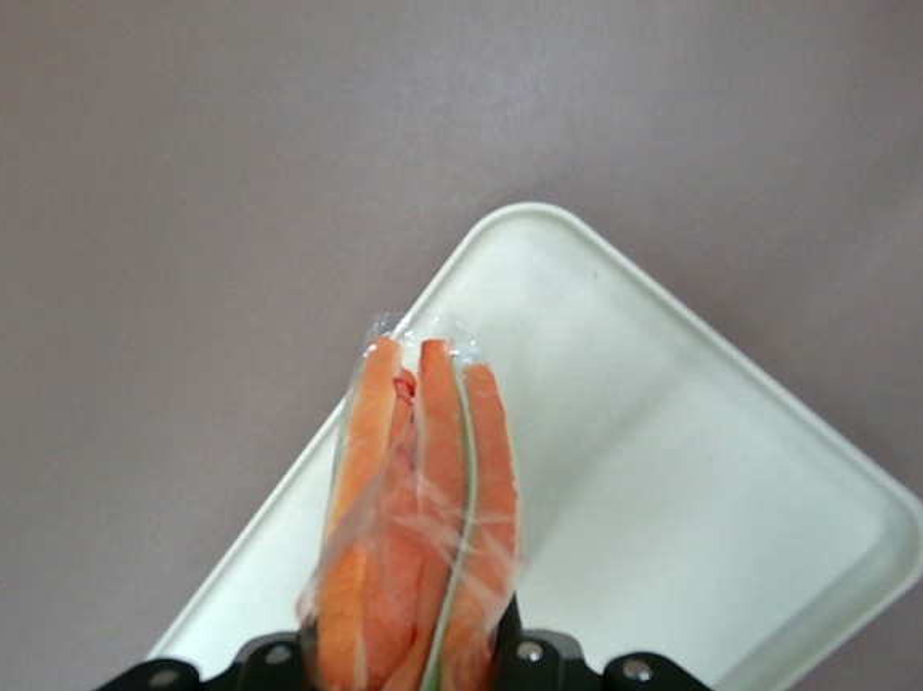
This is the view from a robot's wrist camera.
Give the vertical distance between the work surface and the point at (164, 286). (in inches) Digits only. 0.0
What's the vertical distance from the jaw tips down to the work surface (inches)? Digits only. 6.0
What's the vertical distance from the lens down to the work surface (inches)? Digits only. 11.3
